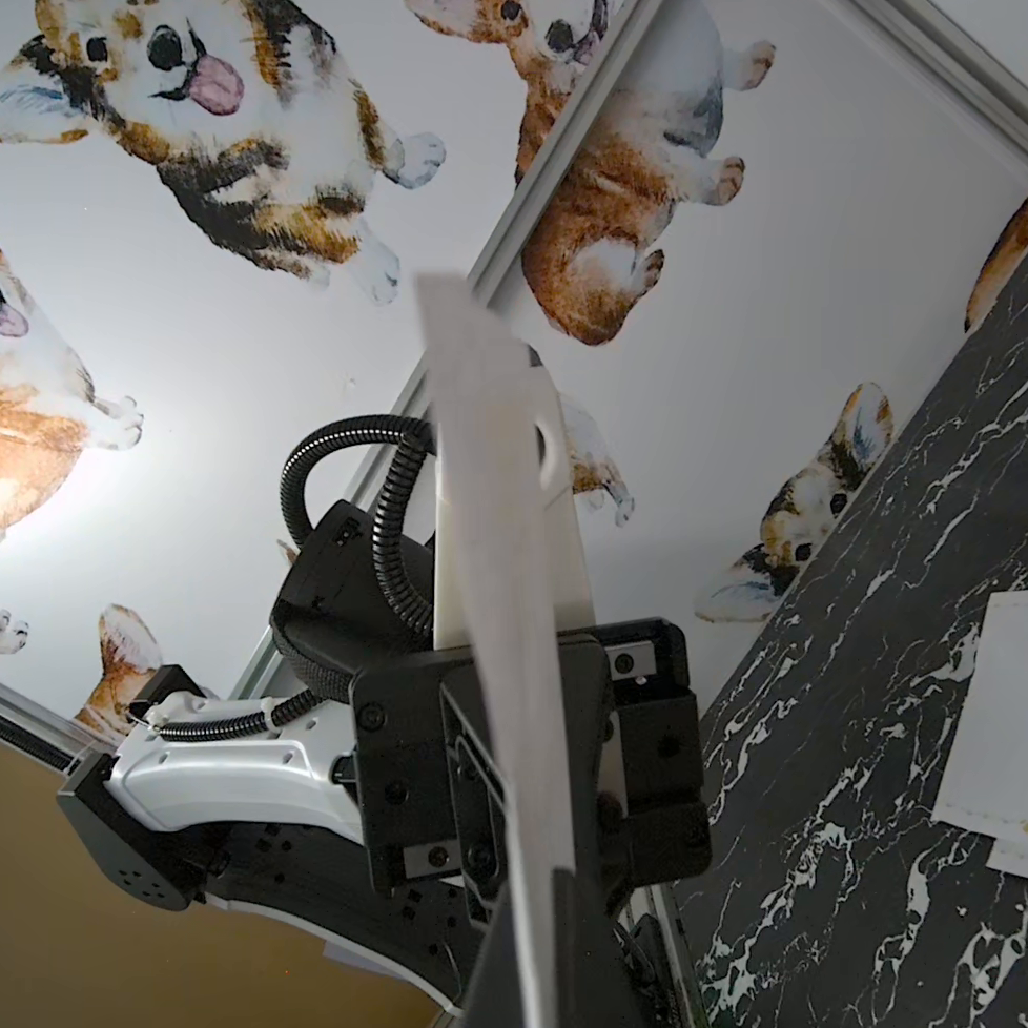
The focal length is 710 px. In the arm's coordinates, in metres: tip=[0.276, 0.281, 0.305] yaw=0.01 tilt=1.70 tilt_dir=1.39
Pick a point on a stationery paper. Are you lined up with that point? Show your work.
Stationery paper: at (1024, 763)
Spot straight below the gripper: right of the image
Gap right in the image ≈ 0.025 m, after correcting for the viewing angle (in raw pixels, the point is left of the landing spot)
Gap up in the image ≈ 0.254 m
Image right, in the arm's axes = (cos(yaw), sin(yaw)) = (cos(0.01), sin(0.01)) = (1.000, 0.010)
Image up, in the arm's axes = (-sin(yaw), cos(yaw)) = (-0.010, 1.000)
Move = gap right × image right + gap up × image up = 0.025 × (1.000, 0.010) + 0.254 × (-0.010, 1.000) = (0.022, 0.254) m
New position = tip + move = (0.276, 0.281) + (0.022, 0.254) = (0.298, 0.535) m
Length of the move = √(0.022² + 0.254²) = 0.255 m
Lined up (within 0.02 m)? 0.255 ≥ 0.02, so no
